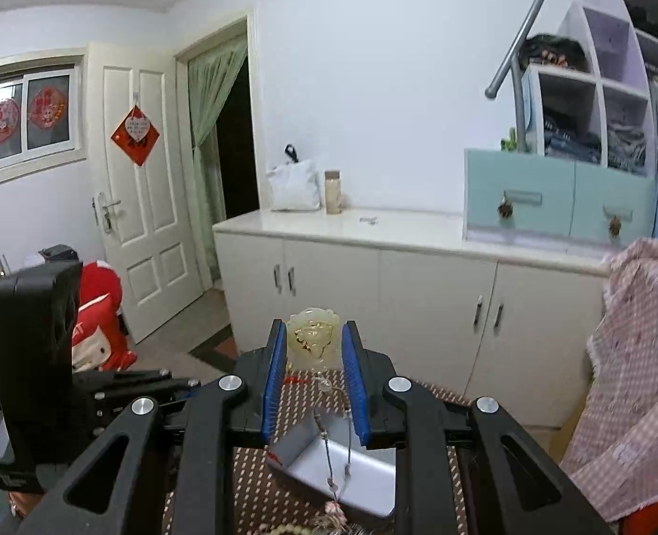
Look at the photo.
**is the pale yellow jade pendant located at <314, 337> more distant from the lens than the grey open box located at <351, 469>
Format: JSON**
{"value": false}

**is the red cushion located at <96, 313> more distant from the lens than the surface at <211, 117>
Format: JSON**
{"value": false}

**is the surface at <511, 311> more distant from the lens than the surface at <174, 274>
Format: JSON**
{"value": false}

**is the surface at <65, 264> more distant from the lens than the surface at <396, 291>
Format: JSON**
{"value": false}

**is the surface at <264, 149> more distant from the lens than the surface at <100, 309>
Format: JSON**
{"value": true}

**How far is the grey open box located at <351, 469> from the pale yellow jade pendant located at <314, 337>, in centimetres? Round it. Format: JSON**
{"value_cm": 27}

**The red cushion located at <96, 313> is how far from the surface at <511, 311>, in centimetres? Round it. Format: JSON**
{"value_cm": 131}

